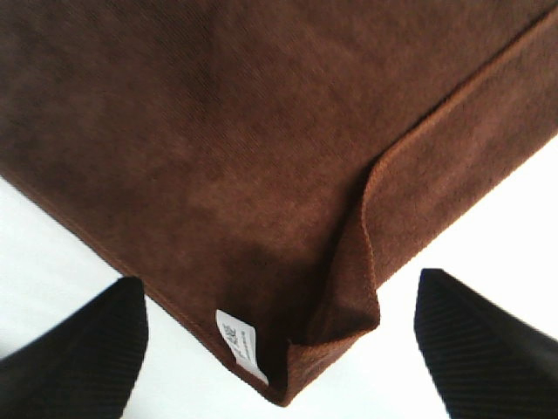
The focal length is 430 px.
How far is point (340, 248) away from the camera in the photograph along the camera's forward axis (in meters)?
0.213

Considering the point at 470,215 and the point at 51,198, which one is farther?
the point at 470,215

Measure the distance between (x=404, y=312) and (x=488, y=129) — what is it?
10.5cm

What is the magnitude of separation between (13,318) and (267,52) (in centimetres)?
16.9

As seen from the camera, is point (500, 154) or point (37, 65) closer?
point (37, 65)

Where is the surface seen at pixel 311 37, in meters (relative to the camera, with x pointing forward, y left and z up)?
(0.182, -0.014, 0.065)

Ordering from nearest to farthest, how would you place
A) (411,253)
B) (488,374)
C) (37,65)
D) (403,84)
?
(488,374) < (37,65) < (403,84) < (411,253)

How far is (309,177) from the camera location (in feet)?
0.664

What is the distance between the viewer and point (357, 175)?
0.676 ft

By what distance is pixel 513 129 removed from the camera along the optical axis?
0.210 m

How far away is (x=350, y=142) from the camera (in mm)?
200

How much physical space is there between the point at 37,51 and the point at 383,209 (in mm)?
163

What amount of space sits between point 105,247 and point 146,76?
0.259 ft

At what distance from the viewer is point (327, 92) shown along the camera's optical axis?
191 millimetres

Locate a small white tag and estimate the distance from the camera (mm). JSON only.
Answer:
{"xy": [240, 345], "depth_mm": 206}

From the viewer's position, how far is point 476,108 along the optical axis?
204mm

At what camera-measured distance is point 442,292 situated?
0.340ft

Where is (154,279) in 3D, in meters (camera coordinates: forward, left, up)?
(0.205, 0.058, -0.042)
